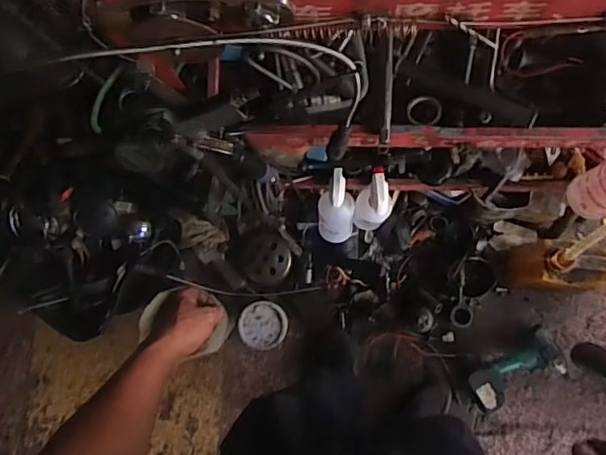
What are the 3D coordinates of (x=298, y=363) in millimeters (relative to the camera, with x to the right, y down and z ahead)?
(-10, 351, 1350)

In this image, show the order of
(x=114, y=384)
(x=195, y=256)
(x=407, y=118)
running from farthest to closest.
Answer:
(x=195, y=256)
(x=407, y=118)
(x=114, y=384)

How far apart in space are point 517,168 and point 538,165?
0.04m

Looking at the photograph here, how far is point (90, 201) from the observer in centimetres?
120.7

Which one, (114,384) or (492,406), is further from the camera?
(492,406)

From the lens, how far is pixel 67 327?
1.25 metres

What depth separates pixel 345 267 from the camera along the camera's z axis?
52.27 inches

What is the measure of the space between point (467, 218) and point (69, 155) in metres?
0.98

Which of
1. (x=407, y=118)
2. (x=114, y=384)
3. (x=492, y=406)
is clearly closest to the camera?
(x=114, y=384)

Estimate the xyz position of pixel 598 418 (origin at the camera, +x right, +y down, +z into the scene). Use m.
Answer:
(0.712, 0.460, 1.265)

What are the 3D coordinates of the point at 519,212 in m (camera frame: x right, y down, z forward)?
(0.501, -0.035, 1.213)

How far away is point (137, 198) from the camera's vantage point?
123.7cm

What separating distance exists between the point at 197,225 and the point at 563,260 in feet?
2.75

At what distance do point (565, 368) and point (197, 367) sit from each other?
0.91 metres

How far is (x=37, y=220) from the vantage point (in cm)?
123.3

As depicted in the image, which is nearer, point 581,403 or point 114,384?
point 114,384

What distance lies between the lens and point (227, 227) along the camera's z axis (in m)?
1.34

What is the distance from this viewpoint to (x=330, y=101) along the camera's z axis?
2.237ft

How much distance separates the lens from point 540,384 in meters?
1.27

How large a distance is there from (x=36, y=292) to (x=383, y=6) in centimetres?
117.9

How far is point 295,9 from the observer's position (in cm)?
37.1

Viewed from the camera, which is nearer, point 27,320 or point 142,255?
point 142,255

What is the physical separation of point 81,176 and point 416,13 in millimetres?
1023
